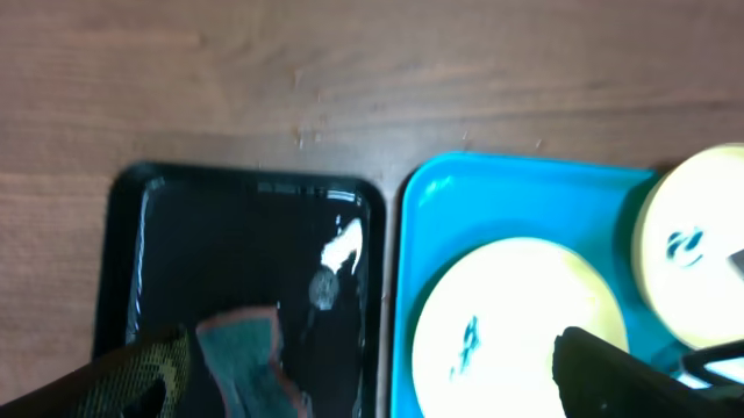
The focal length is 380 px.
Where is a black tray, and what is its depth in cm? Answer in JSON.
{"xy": [177, 271], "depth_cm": 28.1}
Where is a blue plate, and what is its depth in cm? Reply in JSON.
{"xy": [481, 199], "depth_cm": 32.8}
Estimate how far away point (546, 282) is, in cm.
32.4
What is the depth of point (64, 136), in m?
0.282
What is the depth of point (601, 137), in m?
0.355
